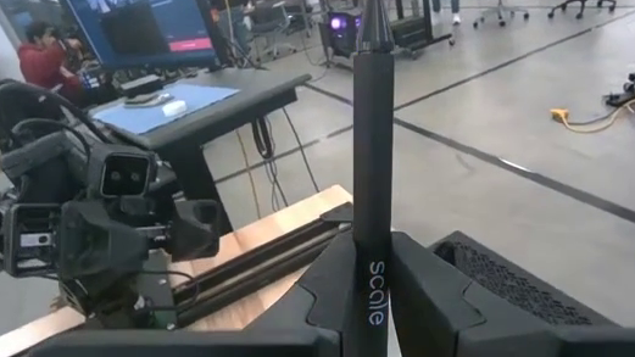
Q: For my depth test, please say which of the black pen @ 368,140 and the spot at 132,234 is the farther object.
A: the spot at 132,234
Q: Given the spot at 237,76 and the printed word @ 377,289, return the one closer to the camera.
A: the printed word @ 377,289
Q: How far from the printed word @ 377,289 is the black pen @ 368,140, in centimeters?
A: about 3.7 cm
